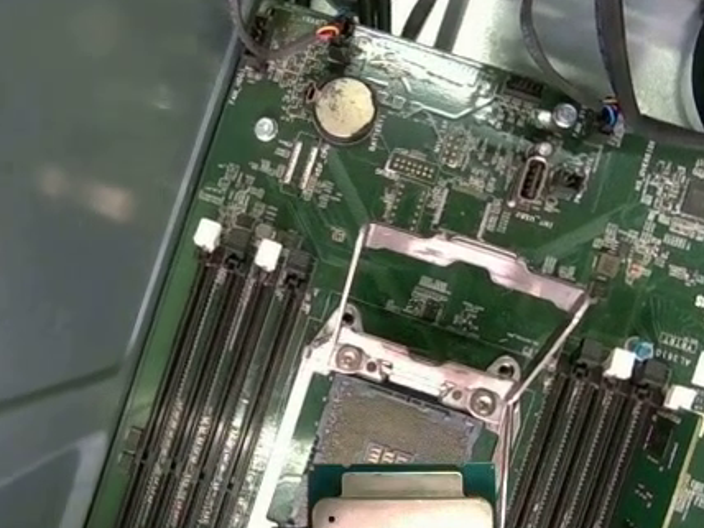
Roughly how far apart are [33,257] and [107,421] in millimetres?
96

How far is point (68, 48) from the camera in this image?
126mm

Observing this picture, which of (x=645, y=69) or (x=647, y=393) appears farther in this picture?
(x=645, y=69)

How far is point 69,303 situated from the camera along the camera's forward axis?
0.164 meters

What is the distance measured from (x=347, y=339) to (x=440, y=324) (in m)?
0.033

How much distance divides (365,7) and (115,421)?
169mm

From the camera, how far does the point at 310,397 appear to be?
0.714ft

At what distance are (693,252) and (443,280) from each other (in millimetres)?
84

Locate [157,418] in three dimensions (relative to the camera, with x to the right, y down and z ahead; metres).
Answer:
(-0.066, 0.052, 0.218)

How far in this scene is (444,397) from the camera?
0.210 meters

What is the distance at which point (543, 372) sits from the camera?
0.707ft

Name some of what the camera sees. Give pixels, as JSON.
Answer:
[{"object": "cpu cover", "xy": [467, 254]}]

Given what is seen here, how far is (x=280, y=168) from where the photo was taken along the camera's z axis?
222mm

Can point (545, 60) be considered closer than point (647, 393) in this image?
No

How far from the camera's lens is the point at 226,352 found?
0.219m

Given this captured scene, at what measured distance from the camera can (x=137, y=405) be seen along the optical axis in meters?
0.221

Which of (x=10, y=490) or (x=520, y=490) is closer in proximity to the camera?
(x=10, y=490)

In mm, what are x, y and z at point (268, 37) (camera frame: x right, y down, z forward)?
(-28, -78, 223)
